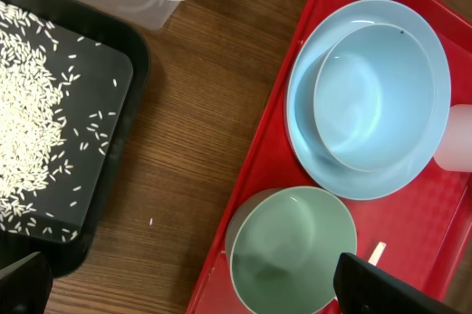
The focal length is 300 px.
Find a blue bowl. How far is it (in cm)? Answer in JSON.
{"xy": [374, 81], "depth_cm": 28.4}
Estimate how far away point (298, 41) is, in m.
0.267
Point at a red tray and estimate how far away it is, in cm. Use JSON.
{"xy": [421, 220], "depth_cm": 33.5}
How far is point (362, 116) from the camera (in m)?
0.288
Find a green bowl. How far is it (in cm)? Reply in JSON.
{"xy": [292, 227], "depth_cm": 29.0}
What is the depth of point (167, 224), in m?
0.264
